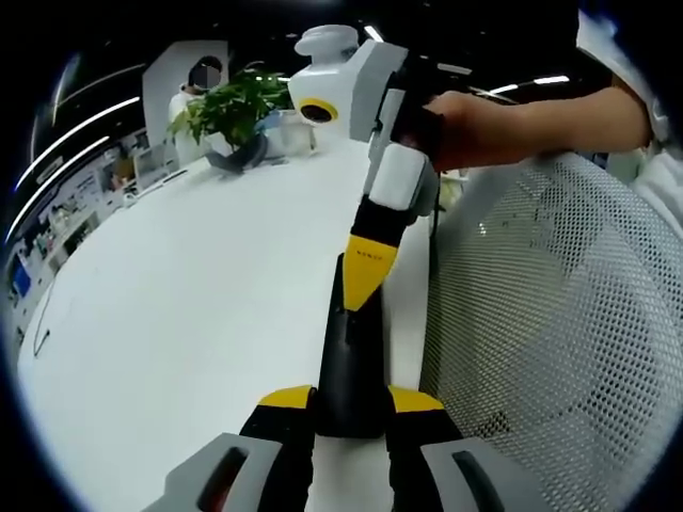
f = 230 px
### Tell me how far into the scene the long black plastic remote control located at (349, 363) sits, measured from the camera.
5 in

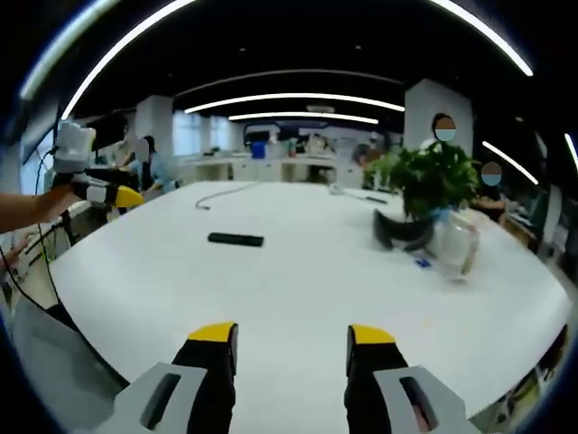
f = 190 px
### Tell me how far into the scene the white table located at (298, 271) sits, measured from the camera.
15 in

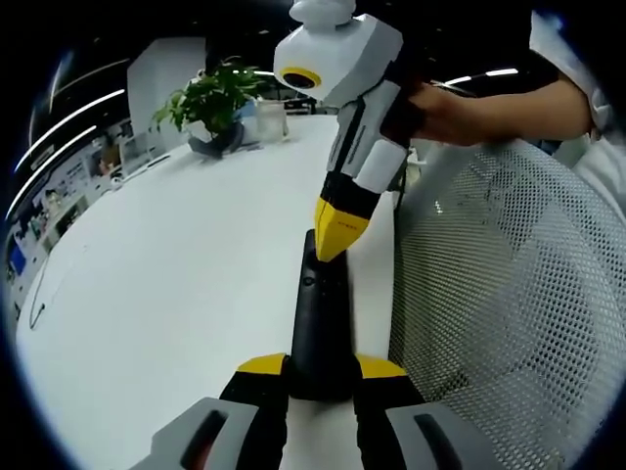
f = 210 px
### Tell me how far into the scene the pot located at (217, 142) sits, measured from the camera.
20 in

